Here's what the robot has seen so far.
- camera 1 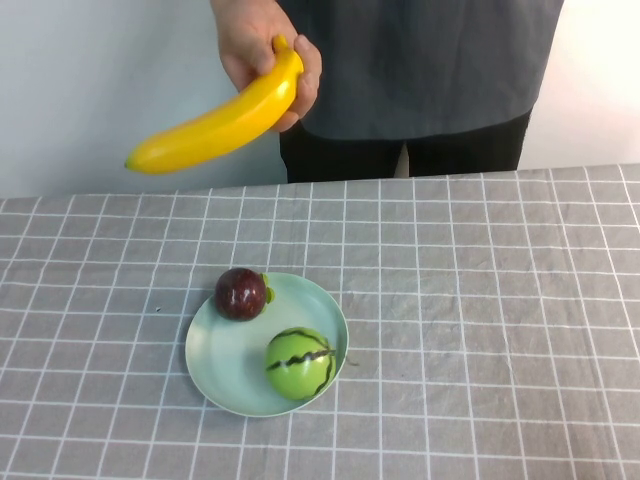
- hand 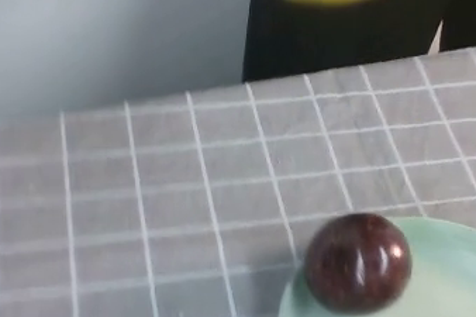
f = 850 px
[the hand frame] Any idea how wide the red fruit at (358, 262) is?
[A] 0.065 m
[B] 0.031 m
A
